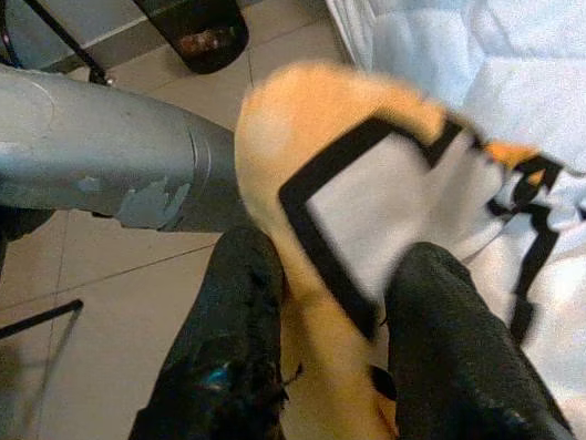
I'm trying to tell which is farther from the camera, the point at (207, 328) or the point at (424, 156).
point at (424, 156)

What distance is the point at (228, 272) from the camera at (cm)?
7.6

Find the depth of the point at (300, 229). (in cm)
9.2

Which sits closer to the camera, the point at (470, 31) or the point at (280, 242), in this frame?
point at (280, 242)

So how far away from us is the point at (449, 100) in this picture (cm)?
22.7

